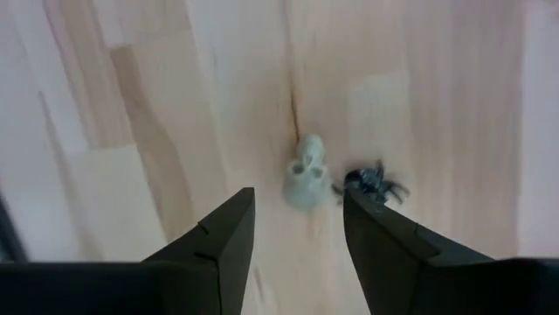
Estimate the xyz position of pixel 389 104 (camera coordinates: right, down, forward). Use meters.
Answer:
(0.048, -0.022, 0.122)

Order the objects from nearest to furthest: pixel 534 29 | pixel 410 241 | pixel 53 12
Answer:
1. pixel 410 241
2. pixel 534 29
3. pixel 53 12

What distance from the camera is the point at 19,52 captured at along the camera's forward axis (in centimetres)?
14.2

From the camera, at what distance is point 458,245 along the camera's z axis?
66 millimetres

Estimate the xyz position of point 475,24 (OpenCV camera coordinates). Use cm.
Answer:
(7.7, -5.1, 11.0)

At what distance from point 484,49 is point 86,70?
178 mm

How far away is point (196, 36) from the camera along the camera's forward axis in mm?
127

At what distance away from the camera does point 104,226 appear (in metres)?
0.16

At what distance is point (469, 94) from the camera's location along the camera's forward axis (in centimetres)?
11.7

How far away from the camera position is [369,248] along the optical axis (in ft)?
0.28

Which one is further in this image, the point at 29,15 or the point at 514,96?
the point at 29,15

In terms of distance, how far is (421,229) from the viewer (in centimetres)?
7.4

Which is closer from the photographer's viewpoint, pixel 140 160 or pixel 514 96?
pixel 514 96

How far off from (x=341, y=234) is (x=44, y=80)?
0.17 m

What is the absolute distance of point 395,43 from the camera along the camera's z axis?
4.56 inches

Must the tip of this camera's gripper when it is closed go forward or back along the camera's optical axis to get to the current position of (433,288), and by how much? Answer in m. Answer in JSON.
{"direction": "back", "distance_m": 0.052}

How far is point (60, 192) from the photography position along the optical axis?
16.0 centimetres

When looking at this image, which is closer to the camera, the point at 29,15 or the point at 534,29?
the point at 534,29

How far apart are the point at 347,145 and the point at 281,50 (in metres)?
0.05

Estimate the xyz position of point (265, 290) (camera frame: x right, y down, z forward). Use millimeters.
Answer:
(-7, 74, 156)

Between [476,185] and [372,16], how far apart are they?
0.09 metres

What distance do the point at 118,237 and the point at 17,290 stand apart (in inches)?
5.72

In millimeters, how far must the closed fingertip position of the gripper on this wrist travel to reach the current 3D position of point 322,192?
26

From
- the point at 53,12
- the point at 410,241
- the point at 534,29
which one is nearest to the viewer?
the point at 410,241

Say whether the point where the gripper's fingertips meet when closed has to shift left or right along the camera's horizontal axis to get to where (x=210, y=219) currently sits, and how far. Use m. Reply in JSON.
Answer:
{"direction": "left", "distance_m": 0.029}

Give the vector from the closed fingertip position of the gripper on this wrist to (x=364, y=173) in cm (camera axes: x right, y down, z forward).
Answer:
(2.9, -1.1, 2.1)
